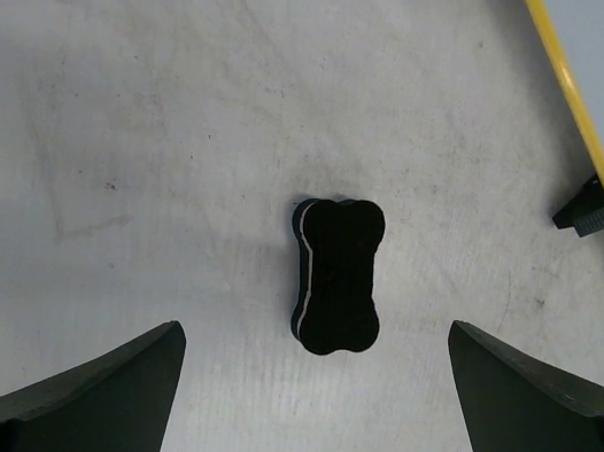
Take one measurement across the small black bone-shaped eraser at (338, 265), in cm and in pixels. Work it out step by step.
Real size: about 6.8 cm
Edges: (337, 350), (339, 201)
Size in the image = sqrt((339 - 337)^2 + (350 - 201)^2) = 149 px
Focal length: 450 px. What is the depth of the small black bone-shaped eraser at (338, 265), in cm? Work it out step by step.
Distance from the camera = focal length * real size / size in the image = 450 * 6.8 / 149 = 20.5 cm
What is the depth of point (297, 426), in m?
0.23
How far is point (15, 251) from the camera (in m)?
0.18
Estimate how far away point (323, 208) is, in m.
0.19
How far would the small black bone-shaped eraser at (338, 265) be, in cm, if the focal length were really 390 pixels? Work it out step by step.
Distance from the camera = focal length * real size / size in the image = 390 * 6.8 / 149 = 17.8 cm
